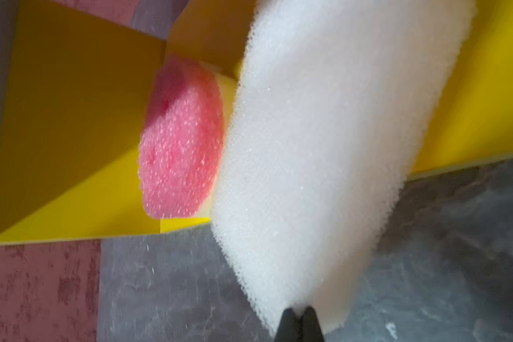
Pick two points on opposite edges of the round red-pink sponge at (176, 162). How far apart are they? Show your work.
Physical size ≈ 9.6 cm
Edge pixels: (164, 219), (199, 62)
Apparent size = √((199 − 164)² + (219 − 62)²) = 161 px
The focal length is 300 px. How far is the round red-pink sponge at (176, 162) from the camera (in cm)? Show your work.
Depth = focal length × physical size ÷ apparent size = 300 × 9.6 ÷ 161 = 17.9 cm
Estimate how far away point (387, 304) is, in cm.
12.8
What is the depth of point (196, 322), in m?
0.247
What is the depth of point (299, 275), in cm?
10.3
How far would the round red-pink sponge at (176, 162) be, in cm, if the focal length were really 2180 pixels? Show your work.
Depth = focal length × physical size ÷ apparent size = 2180 × 9.6 ÷ 161 = 130.0 cm
